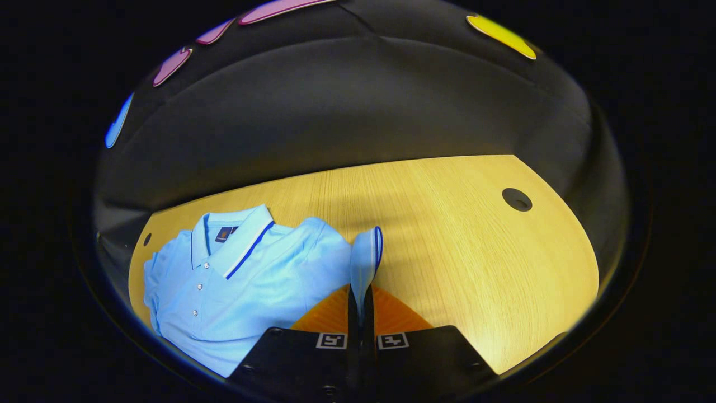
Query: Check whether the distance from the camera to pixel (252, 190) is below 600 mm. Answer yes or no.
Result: Yes.
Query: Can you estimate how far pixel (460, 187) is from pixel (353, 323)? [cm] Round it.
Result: Approx. 23 cm.
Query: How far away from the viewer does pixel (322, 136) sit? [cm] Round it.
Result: Approx. 23 cm.
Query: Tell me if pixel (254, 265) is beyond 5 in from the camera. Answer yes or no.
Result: Yes.
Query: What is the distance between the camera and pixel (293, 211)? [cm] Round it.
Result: Approx. 24 cm.
